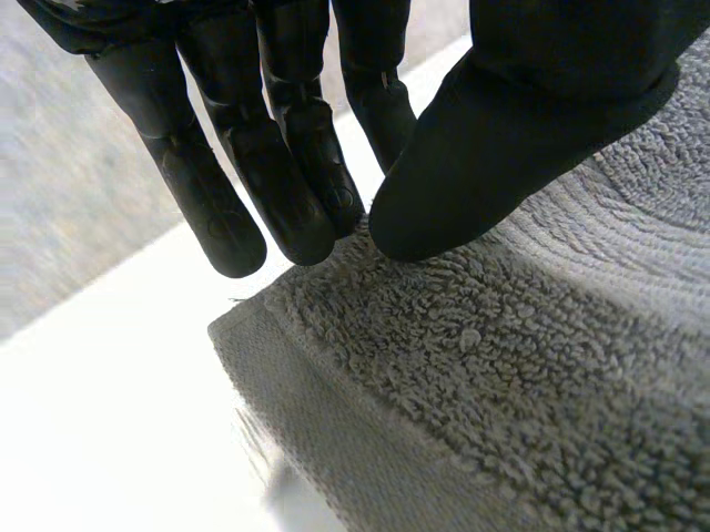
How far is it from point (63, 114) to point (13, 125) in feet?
0.145

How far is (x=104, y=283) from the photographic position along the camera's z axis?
468mm

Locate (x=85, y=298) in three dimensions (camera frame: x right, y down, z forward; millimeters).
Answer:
(-285, 31, 455)

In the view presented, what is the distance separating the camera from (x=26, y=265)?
45.5 cm

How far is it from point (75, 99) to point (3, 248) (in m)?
0.171

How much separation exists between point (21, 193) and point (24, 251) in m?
0.060

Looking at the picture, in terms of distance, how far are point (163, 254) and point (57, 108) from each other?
17.8cm

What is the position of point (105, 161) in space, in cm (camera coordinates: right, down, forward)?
(-27.1, -11.8, 46.8)

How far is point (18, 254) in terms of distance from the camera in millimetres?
449

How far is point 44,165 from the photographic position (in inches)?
17.39

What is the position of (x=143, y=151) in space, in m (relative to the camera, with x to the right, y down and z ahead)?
(-0.237, -0.132, 0.483)

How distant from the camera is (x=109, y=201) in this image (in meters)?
0.479

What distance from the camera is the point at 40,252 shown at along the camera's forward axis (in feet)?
1.505

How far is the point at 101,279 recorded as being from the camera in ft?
1.591

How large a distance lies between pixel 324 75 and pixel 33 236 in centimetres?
38.4

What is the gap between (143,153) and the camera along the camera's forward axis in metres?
0.483

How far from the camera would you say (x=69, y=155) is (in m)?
0.450

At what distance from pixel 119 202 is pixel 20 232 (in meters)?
0.098
